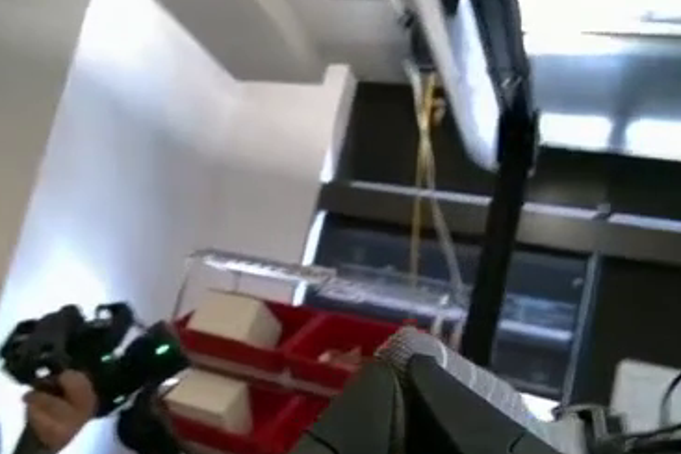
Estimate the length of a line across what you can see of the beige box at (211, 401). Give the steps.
Physical span ≈ 23.5 cm
Endpoints: (204, 424), (220, 374)
Span in pixels = √((220 − 204)² + (424 − 374)²) = 52 px
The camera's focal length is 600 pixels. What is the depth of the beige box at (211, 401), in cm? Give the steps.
Distance = focal length × physical span / span in pixels = 600 × 23.5 / 52 = 271.2 cm
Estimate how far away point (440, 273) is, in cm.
325.2
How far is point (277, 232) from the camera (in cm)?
349.6
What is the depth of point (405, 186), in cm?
340.2
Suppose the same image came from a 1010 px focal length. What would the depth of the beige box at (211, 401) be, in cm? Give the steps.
Distance = focal length × physical span / span in pixels = 1010 × 23.5 / 52 = 456.4 cm
